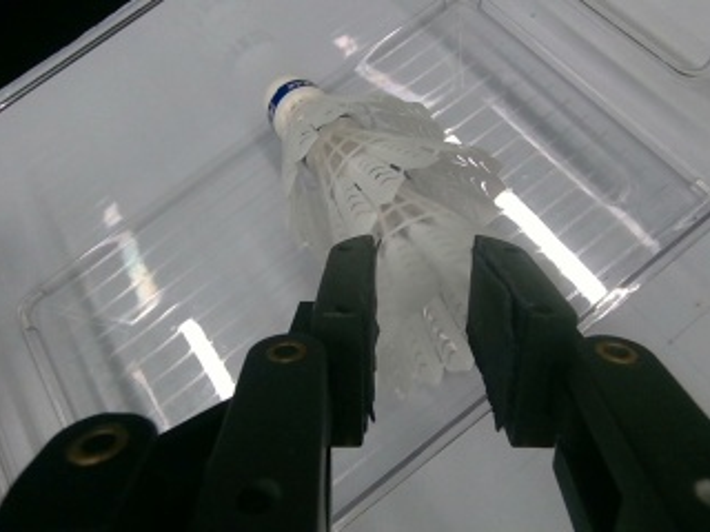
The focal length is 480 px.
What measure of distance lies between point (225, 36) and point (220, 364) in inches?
6.66

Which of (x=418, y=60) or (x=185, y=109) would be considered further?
(x=185, y=109)

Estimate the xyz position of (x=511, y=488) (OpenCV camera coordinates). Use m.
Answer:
(0.052, 0.074, 0.157)

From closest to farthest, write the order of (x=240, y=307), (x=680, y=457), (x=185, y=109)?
1. (x=680, y=457)
2. (x=240, y=307)
3. (x=185, y=109)

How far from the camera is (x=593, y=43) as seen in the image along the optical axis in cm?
20.3

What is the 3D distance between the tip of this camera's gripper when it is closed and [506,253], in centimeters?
2.4

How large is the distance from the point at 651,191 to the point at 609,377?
0.473 ft

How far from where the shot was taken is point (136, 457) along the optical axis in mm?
58

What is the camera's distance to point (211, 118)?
0.237 meters

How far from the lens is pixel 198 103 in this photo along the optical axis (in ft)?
0.793

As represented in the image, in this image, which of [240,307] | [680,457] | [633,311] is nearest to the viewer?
[680,457]

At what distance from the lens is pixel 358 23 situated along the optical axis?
0.236 metres

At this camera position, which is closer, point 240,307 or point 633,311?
point 633,311

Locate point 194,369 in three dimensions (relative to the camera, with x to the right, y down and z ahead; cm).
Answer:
(-6.3, 4.1, 19.5)

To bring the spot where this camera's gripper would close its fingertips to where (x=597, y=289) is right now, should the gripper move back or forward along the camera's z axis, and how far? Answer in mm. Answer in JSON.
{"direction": "forward", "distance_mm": 59}

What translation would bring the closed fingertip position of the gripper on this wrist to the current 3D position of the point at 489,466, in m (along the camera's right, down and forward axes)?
(0.030, 0.062, 0.049)

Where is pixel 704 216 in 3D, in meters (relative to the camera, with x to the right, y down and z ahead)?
(0.130, -0.019, 0.170)

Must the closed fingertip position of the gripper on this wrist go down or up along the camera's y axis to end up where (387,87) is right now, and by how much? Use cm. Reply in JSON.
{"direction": "up", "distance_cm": 8.8}

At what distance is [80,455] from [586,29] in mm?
237

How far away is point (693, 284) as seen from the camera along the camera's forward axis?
0.163 metres

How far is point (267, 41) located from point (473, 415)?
20.3 cm

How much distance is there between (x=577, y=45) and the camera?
0.205 meters

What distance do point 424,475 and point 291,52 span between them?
20.1 centimetres

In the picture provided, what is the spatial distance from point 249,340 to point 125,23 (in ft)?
0.657

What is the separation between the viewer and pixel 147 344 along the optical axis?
203mm

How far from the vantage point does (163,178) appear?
23.1 centimetres
